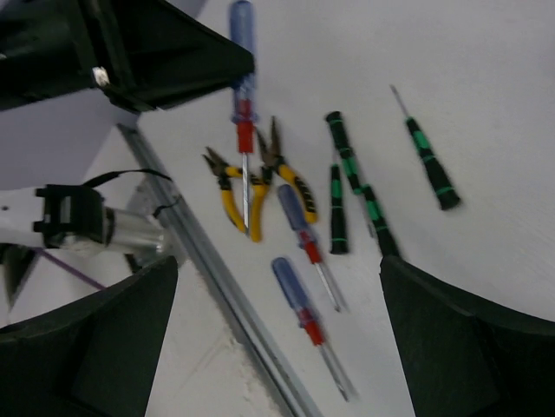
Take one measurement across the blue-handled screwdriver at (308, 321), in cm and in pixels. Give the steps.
Actual size: about 15.9 cm
Edges: (277, 258), (348, 400)
Size in pixels = sqrt((348 - 277)^2 + (400 - 258)^2) = 159 px
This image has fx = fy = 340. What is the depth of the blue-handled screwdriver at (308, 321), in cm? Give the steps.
Distance = focal length * actual size / size in pixels = 340 * 15.9 / 159 = 34.0 cm
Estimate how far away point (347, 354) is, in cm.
32.8
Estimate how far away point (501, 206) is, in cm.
27.4
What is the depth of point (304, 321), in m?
0.35
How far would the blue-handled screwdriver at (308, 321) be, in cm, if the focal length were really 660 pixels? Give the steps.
Distance = focal length * actual size / size in pixels = 660 * 15.9 / 159 = 66.0 cm
